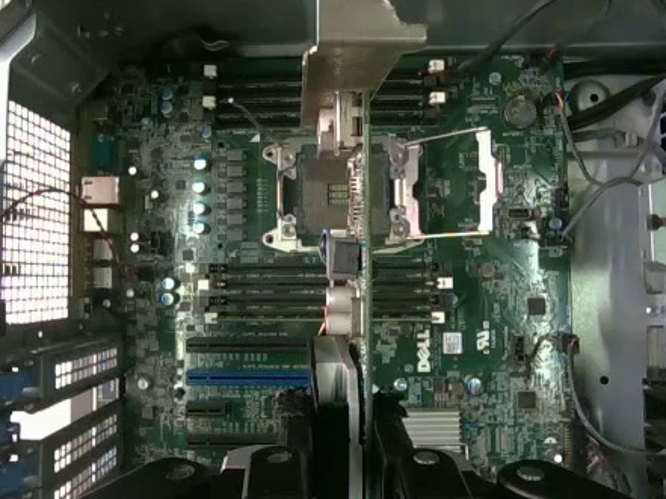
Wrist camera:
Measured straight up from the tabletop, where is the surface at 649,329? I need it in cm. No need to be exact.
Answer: It's 0 centimeters up.
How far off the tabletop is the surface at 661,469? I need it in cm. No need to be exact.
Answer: Its height is 6 centimeters.
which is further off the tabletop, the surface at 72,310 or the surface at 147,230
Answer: The surface at 72,310 is higher.
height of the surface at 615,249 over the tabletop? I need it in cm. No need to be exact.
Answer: Its height is 0 centimeters.
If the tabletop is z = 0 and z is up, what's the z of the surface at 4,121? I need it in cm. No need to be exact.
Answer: Its height is 15 centimeters.
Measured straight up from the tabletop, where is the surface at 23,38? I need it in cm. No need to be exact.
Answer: Its height is 15 centimeters.
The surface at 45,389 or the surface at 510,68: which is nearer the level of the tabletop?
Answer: The surface at 510,68 is lower.
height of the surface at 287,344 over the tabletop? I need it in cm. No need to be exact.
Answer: It's 2 centimeters up.
